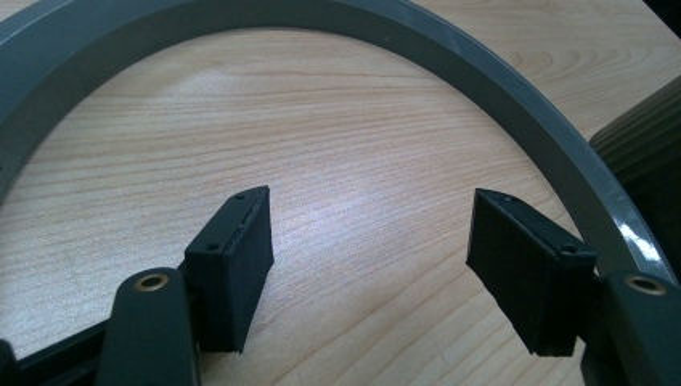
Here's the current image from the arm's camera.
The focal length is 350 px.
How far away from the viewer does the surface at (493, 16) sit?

25.8 cm

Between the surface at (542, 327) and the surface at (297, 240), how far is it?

7.1 cm

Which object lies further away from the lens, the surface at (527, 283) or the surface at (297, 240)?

the surface at (297, 240)

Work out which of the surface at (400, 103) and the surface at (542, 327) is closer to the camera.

the surface at (542, 327)

